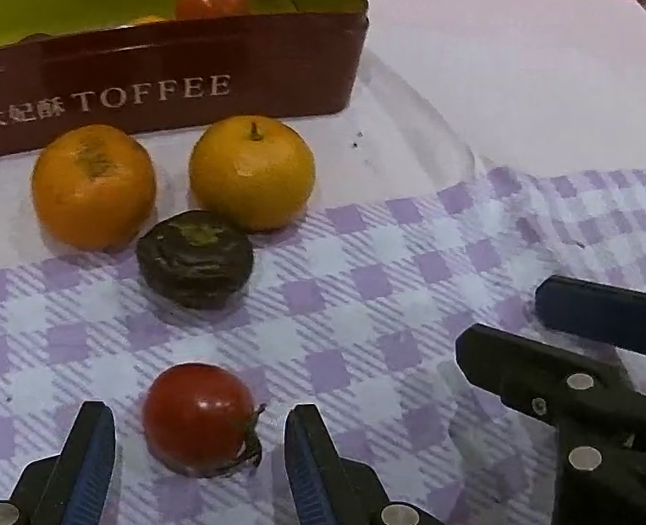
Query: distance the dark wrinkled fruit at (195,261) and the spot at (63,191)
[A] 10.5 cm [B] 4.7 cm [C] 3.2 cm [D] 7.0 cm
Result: B
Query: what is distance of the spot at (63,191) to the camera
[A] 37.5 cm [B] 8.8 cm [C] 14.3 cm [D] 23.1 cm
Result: C
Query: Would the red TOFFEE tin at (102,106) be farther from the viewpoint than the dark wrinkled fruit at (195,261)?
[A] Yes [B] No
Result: A
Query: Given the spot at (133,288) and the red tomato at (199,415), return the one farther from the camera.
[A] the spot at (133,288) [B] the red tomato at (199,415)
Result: A
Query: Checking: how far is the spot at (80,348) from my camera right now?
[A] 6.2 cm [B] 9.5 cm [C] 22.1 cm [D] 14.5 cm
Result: D
